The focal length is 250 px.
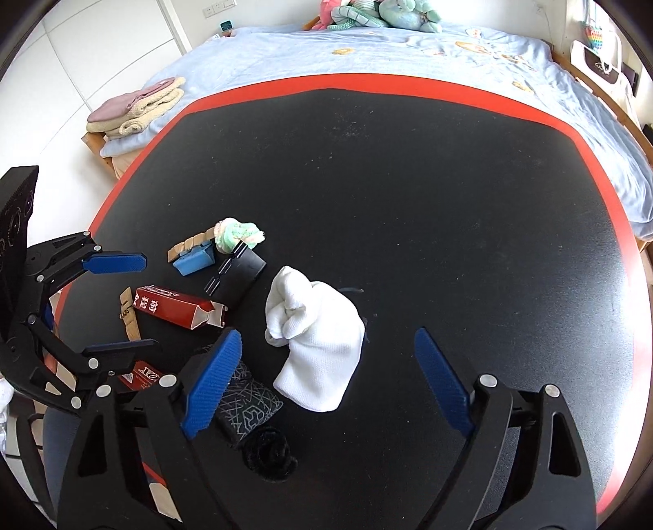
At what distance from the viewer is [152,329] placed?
160 mm

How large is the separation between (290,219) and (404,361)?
0.124 meters

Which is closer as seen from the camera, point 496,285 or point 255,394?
point 255,394

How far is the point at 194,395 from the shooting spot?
6.6cm

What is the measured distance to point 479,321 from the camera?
124 millimetres

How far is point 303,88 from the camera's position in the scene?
11.65 inches

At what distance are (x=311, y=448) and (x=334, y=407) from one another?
3.2 cm

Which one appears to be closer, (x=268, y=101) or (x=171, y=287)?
(x=171, y=287)

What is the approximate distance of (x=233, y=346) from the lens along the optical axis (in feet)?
0.329

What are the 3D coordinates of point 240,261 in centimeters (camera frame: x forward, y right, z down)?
(14.9, -5.3, -0.2)

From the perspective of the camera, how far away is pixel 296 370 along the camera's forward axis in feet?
0.354

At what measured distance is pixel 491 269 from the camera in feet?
0.447

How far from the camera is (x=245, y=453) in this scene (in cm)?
9.4

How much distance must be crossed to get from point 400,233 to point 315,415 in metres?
0.123

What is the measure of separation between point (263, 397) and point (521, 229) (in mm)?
203

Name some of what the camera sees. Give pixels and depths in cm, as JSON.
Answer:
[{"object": "black patterned sock", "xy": [249, 408], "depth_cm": 9.9}, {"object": "blue sheet", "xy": [367, 53], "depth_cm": 51.1}, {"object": "white rolled sock", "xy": [323, 338], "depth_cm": 10.7}]

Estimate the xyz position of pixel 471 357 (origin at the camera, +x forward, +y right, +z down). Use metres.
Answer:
(0.116, 0.081, 0.052)

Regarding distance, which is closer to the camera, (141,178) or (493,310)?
(493,310)
